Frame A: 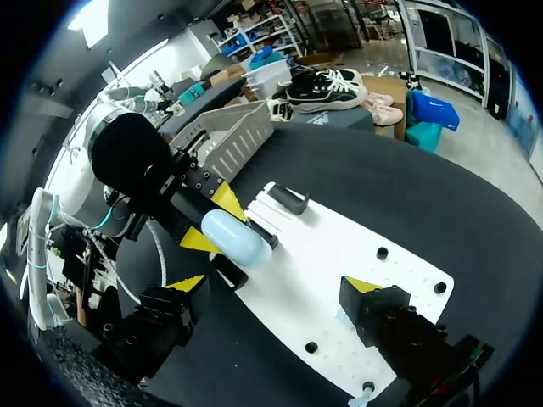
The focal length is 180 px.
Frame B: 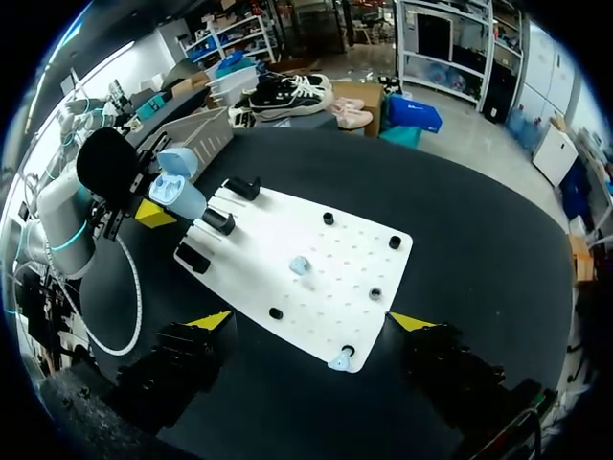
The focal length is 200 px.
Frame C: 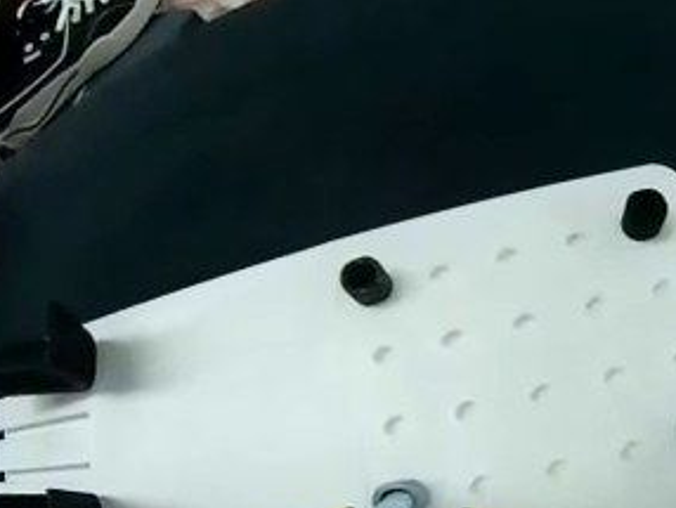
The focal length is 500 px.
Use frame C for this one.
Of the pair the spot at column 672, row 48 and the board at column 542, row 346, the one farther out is the spot at column 672, row 48.
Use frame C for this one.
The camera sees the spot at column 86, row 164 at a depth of 10.0 in.
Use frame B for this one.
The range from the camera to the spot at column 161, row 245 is 11.4 in.
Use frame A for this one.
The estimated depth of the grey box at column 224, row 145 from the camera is 11.9 in.
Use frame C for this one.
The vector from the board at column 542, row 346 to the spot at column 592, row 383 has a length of 0.7 in.
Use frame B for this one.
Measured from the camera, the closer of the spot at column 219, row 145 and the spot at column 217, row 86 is the spot at column 219, row 145.
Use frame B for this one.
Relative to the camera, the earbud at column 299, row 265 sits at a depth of 7.2 in.
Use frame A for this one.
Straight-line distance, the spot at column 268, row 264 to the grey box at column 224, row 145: 8.8 in.
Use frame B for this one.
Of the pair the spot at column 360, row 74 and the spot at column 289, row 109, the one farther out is the spot at column 360, row 74.
